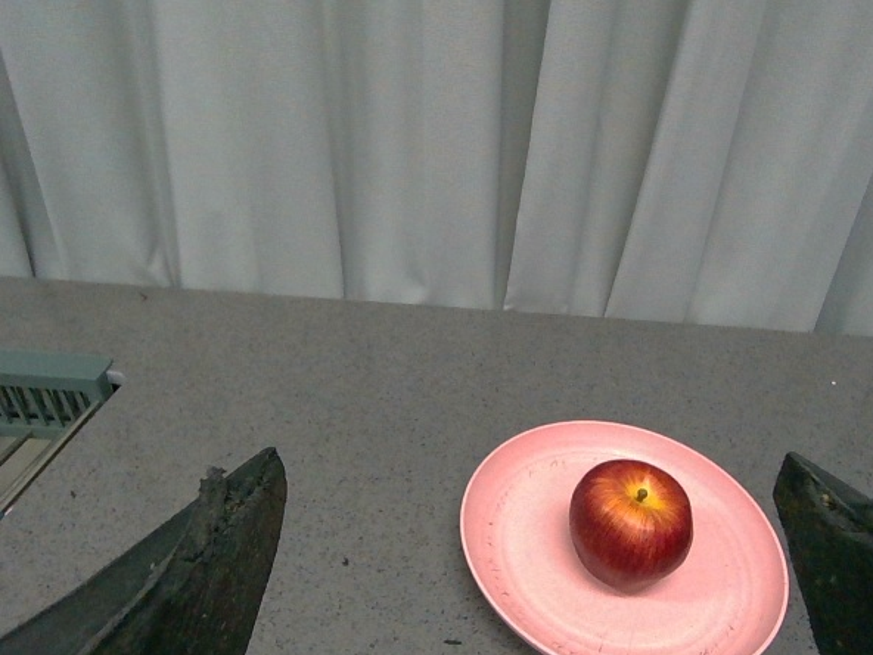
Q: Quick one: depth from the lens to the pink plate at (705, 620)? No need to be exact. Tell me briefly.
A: It's 381 mm away.
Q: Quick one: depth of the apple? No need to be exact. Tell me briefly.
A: It's 370 mm away.
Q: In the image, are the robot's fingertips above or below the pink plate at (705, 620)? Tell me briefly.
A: In the image, the robot's fingertips are above the pink plate at (705, 620).
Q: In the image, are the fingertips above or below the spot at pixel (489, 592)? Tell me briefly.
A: In the image, the fingertips are above the spot at pixel (489, 592).
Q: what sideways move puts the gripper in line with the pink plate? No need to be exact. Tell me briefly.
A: 143 mm to the right, more or less.
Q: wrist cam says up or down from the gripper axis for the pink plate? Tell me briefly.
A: Down, as the camera sees it.
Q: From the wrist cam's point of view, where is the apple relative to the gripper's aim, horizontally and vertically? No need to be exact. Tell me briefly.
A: Slide 91 mm to the right and 198 mm down.
